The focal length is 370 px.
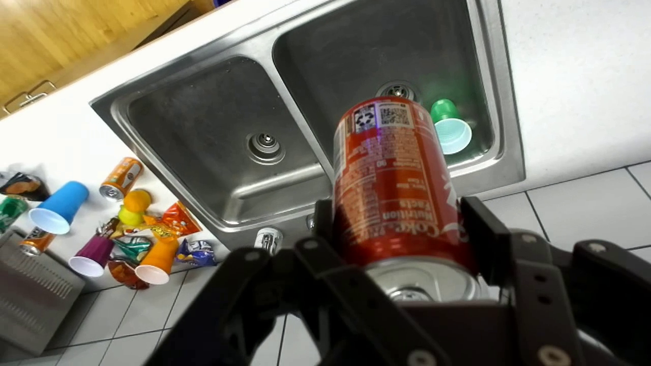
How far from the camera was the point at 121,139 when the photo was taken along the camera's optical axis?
2.848 ft

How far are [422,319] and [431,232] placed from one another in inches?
1.74

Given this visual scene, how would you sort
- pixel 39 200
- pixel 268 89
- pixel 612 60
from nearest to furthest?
pixel 612 60 → pixel 268 89 → pixel 39 200

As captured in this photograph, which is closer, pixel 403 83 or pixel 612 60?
pixel 612 60

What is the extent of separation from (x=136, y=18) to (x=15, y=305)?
124.4cm

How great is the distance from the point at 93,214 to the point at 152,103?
1.327 ft

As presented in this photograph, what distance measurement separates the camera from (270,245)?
1036 mm

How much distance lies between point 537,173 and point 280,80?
23.04 inches

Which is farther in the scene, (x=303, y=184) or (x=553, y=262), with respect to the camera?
(x=303, y=184)

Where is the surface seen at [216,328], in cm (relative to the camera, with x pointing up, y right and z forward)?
(-3.4, -2.6, 8.7)

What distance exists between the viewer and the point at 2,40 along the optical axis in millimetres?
1834

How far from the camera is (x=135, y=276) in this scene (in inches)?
47.27

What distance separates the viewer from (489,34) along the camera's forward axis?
607 millimetres

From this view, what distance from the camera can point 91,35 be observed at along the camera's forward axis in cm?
176.1

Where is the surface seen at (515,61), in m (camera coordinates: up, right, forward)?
(0.209, 0.323, 0.642)

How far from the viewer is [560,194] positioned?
831mm

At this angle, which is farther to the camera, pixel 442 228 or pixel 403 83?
pixel 403 83

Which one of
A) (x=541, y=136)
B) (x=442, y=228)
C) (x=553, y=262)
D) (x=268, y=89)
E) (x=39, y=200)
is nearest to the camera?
(x=553, y=262)

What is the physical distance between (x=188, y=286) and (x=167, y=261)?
4.82 inches

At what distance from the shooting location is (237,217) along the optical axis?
41.95 inches

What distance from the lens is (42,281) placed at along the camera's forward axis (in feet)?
4.01

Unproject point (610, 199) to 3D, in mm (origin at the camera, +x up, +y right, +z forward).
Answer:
(-34, 584, 772)

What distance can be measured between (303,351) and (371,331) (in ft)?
2.70
